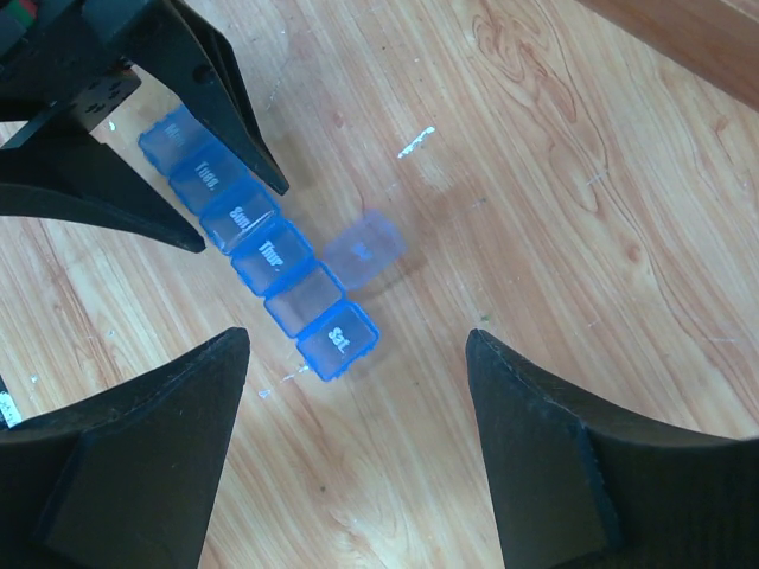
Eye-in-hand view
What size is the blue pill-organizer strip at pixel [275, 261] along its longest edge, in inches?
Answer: 6.6 in
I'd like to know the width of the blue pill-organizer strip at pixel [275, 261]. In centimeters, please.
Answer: 3.8 cm
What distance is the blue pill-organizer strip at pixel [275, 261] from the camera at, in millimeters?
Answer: 247 mm
